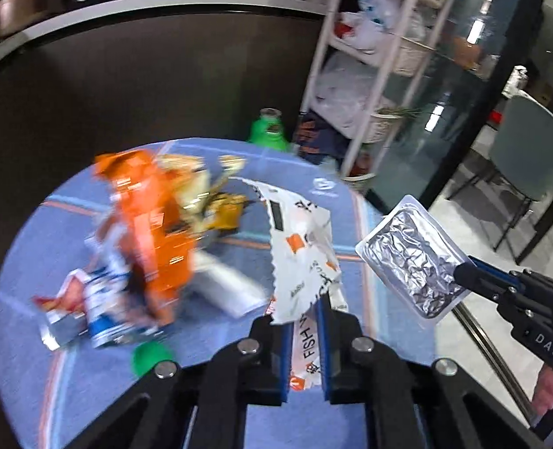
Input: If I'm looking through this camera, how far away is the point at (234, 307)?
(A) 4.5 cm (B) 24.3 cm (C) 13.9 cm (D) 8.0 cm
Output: B
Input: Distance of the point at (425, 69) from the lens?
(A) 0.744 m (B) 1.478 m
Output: A
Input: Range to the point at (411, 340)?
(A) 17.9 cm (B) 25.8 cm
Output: B
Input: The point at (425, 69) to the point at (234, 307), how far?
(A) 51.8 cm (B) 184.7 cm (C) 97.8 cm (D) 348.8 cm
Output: C
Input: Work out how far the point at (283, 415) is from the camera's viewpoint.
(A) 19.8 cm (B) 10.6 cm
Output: A
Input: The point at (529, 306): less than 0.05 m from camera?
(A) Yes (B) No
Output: B
